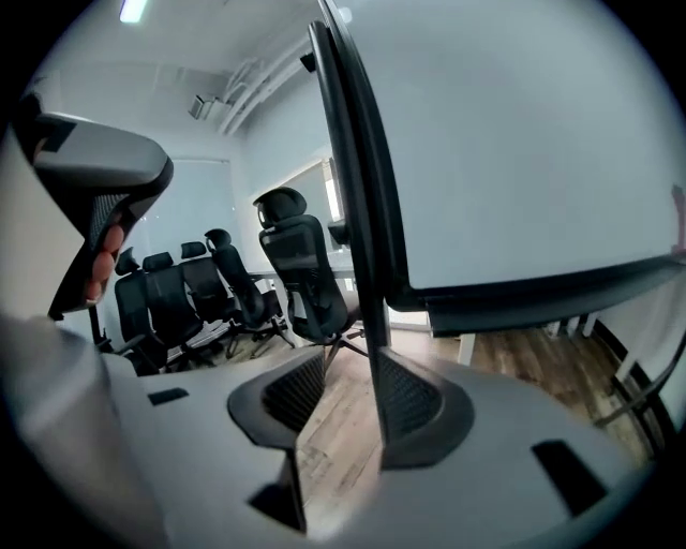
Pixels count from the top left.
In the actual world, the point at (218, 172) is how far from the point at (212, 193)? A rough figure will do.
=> 326mm
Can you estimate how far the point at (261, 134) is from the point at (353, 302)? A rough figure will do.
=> 2470mm
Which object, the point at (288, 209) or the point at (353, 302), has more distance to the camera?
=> The point at (353, 302)
